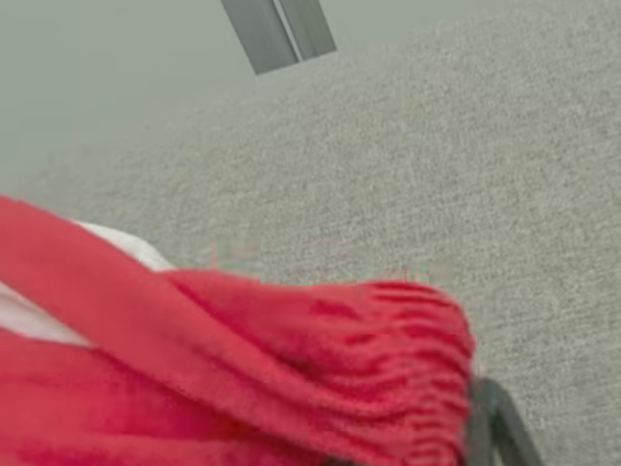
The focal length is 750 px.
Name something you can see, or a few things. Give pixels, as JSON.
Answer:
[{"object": "bunched elastic waistband", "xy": [405, 407]}]

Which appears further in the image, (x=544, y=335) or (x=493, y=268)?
(x=493, y=268)

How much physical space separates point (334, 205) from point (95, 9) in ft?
1.671

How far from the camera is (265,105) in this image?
0.306m

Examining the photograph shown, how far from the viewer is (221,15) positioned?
0.651 m

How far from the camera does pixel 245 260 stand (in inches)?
8.13

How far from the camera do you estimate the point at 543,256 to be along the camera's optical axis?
165 mm

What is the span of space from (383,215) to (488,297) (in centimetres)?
4.8

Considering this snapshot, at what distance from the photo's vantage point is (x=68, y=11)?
66.4 cm

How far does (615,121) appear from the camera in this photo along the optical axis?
0.199 metres

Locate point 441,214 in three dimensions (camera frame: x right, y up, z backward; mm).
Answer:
(34, 5, -193)

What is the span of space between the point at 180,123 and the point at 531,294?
0.202m

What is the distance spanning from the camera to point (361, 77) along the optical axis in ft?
0.958

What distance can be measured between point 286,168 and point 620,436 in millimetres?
147

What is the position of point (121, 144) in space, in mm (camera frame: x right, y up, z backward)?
(-76, 35, -326)

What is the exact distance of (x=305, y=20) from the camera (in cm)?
64.8
